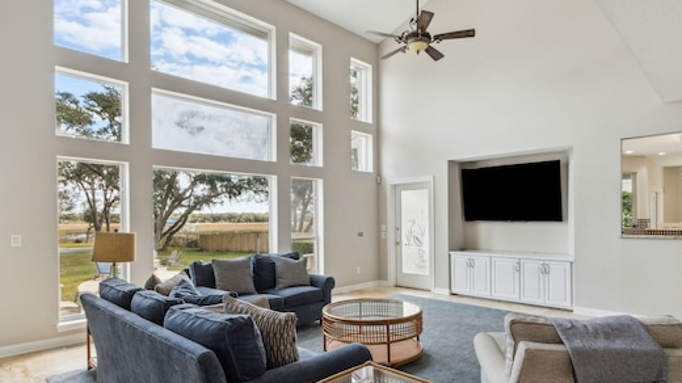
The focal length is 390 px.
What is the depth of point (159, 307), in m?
2.439
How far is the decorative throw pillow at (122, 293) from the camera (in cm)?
285.0
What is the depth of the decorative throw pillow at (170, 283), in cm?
329.9
